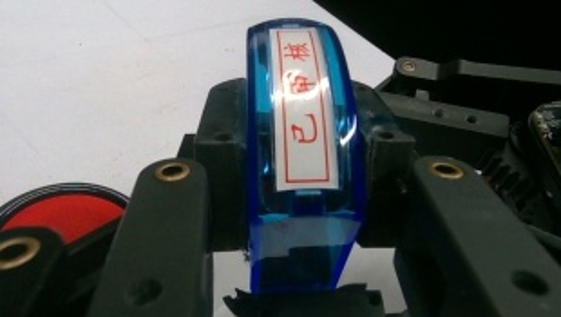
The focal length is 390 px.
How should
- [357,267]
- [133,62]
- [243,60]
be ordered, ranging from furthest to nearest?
1. [243,60]
2. [133,62]
3. [357,267]

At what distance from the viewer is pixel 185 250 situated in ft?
0.192

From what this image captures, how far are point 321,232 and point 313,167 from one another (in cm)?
1.5

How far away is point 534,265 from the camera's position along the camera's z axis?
0.182 feet

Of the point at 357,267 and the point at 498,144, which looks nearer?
the point at 498,144

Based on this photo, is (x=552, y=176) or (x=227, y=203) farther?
(x=552, y=176)

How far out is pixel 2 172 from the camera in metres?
0.174

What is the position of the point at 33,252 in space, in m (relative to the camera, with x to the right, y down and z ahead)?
(-0.038, 0.014, 0.060)

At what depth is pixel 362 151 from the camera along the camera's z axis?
0.087m

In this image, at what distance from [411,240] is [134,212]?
53 millimetres

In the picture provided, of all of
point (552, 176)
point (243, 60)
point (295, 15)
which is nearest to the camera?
point (552, 176)

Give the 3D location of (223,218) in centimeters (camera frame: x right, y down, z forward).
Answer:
(-1.3, 1.3, 8.8)

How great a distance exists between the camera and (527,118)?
13.5 centimetres

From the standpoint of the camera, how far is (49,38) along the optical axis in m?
0.246

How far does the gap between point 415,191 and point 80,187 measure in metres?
0.149

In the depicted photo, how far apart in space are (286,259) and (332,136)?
3.1 cm

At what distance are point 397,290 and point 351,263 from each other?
3.0 cm

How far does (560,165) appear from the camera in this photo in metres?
0.116

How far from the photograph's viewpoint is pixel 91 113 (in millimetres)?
220

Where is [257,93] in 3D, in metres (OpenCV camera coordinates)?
(-0.005, -0.015, 0.092)

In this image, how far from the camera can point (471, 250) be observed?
5.8cm

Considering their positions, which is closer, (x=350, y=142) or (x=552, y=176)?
(x=350, y=142)
